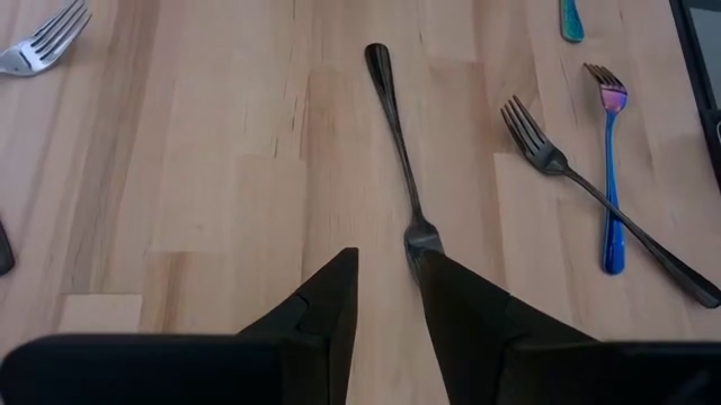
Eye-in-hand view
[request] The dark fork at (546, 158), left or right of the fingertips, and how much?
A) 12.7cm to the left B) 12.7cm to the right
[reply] B
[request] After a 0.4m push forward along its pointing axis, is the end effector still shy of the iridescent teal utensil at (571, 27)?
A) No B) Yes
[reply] A
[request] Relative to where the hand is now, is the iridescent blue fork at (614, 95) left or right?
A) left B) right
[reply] B
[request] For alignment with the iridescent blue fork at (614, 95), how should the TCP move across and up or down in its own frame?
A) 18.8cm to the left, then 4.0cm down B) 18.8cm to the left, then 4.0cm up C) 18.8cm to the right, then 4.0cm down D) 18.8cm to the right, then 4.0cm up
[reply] D
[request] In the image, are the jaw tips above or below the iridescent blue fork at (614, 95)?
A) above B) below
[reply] B
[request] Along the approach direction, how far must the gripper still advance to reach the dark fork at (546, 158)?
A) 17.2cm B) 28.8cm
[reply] A
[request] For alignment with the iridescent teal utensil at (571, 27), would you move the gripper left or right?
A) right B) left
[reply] A
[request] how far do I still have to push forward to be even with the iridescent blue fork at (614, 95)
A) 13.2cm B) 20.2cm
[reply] B
